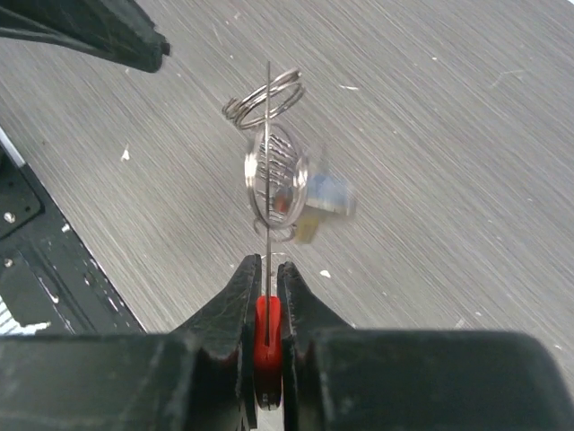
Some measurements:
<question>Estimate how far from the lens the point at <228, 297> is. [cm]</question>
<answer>10.3 cm.</answer>
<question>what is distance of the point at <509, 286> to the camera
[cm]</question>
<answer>Maybe 43.2 cm.</answer>
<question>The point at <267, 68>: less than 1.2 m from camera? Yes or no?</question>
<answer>yes</answer>
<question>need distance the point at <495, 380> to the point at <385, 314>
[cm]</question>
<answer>My estimate is 41.0 cm.</answer>
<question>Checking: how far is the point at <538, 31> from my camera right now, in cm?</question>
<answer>I'd estimate 52.9 cm.</answer>
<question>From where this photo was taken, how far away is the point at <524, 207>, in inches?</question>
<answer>Its depth is about 18.1 in.</answer>
